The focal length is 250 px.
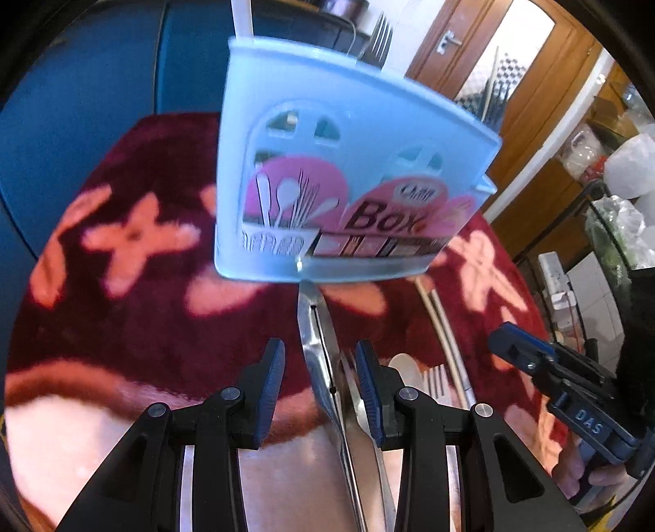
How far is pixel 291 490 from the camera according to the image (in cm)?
9.6

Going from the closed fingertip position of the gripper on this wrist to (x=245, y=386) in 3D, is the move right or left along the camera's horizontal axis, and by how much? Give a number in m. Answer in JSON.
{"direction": "left", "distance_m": 0.028}

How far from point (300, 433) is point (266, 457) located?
0.91 inches

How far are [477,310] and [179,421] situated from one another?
25.0 cm

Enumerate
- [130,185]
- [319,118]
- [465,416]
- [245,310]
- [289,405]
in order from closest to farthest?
[465,416]
[319,118]
[289,405]
[245,310]
[130,185]

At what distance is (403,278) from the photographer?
8.08 inches

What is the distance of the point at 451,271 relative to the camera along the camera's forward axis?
23.4 centimetres

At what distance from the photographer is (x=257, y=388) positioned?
8.3 centimetres

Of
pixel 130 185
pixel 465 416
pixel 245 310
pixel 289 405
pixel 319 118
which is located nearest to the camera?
pixel 465 416

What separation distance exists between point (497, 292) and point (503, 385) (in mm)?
116

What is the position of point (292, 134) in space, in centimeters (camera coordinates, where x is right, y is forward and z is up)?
(-1.2, 8.9, 5.9)

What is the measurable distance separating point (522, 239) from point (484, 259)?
3.405 ft

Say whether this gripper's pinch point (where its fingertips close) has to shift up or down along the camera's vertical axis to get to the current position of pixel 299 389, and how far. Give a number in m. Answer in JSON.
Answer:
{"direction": "down", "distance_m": 0.026}

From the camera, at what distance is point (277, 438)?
0.111m

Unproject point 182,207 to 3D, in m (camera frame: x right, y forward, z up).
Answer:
(-0.117, 0.182, 0.060)

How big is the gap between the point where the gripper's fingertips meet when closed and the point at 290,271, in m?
0.058

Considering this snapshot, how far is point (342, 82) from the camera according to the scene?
7.2 cm

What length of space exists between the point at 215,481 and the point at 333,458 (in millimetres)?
91

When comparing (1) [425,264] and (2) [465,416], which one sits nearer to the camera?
(2) [465,416]

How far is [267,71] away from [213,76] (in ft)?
2.074

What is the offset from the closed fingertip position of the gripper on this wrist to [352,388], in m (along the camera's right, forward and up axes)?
(0.017, 0.004, -0.027)

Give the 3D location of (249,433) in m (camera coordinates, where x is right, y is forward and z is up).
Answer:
(-0.022, 0.063, -0.046)

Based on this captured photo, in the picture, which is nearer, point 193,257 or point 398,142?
point 398,142

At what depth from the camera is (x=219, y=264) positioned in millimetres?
161

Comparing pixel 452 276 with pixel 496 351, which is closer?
pixel 496 351

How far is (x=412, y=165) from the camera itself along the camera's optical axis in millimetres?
110

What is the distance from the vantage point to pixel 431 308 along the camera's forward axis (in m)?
0.190
